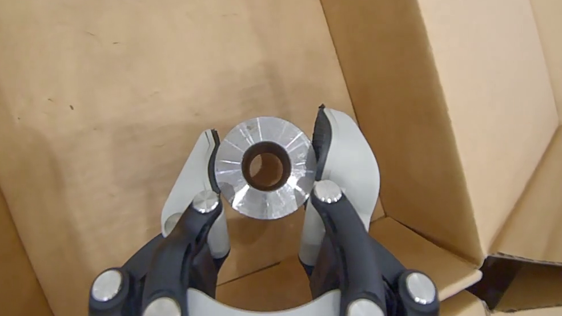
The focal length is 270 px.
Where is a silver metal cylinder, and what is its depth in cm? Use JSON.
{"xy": [259, 168], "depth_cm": 15.2}
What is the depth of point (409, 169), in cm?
13.5
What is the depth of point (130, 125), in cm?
14.9
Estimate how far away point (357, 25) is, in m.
0.139
